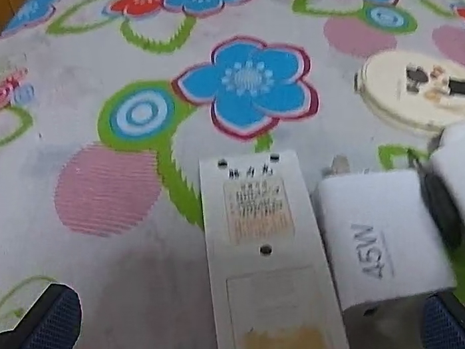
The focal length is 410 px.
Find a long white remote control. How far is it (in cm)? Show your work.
Pixel: (277, 292)
Endpoints: (213, 307), (335, 290)
Apparent span = √((335 - 213)² + (307 - 290)²) = 123 px
True span ≈ 4.3 cm
Depth = focal length · true span / apparent span = 410 · 4.3 / 123 = 14.3 cm
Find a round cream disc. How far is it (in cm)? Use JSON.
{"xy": [420, 99], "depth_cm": 22.1}
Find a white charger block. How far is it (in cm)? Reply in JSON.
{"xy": [377, 239], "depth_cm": 14.5}
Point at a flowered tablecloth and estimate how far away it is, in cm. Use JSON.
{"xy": [138, 79], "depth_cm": 24.6}
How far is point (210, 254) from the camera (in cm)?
14.9
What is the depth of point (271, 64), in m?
0.253
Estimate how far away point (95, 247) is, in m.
0.172
